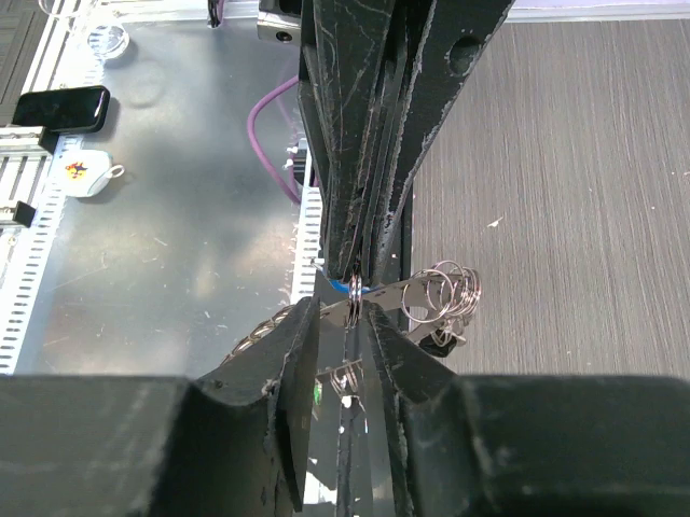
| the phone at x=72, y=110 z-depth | 60.6cm |
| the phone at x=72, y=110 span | 14.3cm |
